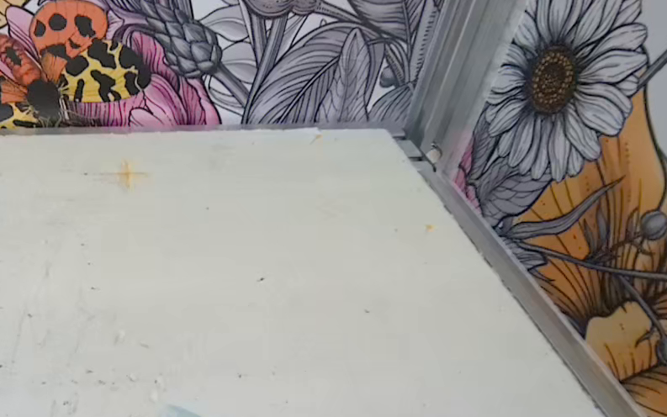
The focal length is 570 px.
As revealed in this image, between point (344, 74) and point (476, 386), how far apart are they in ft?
0.915

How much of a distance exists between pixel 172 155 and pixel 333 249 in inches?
5.16

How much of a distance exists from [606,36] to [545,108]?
54 mm

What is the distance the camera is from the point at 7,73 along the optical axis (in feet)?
1.250

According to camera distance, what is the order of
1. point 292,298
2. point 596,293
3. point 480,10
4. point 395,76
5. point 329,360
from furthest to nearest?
point 395,76
point 480,10
point 596,293
point 292,298
point 329,360

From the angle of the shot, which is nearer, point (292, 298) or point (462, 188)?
point (292, 298)

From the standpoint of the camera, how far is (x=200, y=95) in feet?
1.485

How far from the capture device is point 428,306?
32.3 centimetres

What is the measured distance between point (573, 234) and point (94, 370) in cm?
32.0

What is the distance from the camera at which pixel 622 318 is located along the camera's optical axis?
388mm

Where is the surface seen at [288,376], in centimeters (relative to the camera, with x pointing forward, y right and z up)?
(26.0, -2.1, -7.3)

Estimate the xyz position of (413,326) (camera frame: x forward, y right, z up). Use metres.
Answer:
(0.308, 0.038, -0.058)

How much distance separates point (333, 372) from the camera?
0.269m

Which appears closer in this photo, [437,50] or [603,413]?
[603,413]

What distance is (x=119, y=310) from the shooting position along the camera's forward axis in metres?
0.263

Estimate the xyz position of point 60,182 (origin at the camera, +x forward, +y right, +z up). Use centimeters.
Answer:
(33.3, -17.2, 1.7)

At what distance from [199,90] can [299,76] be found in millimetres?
80

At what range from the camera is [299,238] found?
0.343 metres

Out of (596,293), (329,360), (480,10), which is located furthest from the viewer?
(480,10)

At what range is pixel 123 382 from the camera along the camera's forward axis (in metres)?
0.230

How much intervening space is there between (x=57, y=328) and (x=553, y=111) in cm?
34.7

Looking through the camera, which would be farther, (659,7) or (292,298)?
(659,7)

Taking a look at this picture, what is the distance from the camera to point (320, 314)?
0.297 m
